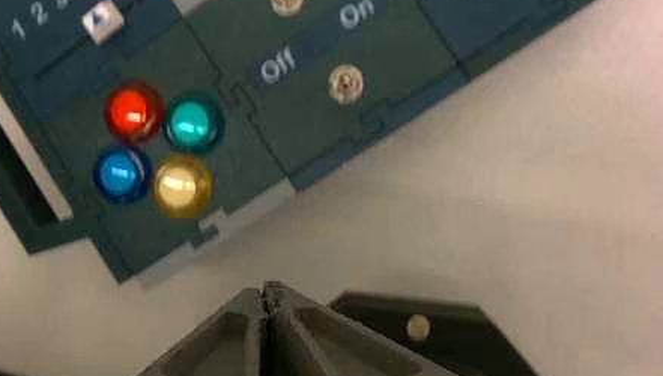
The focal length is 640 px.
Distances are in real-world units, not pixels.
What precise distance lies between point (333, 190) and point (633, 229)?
0.584ft

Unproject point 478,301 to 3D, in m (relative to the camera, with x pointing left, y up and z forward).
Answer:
(-0.069, -0.055, 0.324)

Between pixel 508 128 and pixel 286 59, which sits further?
pixel 508 128

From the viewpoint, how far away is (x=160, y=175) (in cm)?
32.3

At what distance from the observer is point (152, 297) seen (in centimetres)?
42.6

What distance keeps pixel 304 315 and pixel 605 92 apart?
1.117 ft

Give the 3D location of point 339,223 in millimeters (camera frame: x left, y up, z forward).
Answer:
(-3, -23, 417)

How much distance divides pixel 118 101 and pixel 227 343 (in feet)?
0.820

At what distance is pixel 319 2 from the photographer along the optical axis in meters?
0.322

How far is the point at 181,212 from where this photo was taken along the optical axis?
32.6 cm

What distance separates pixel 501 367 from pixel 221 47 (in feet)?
0.687

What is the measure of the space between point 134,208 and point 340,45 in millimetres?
137

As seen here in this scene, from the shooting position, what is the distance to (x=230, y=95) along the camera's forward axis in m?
0.327

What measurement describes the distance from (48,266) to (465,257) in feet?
0.932

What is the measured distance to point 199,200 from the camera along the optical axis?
1.070 ft

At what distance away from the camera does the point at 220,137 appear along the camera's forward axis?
329mm

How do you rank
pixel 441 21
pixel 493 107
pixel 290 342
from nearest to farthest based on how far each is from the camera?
pixel 290 342, pixel 441 21, pixel 493 107

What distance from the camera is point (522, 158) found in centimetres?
41.1

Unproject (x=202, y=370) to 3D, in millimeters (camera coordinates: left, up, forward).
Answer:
(19, -26, 90)

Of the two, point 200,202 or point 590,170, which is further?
point 590,170

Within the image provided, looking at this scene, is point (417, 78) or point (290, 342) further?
point (417, 78)

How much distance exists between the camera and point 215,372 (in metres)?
0.090

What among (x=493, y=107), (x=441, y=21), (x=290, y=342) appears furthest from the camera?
(x=493, y=107)
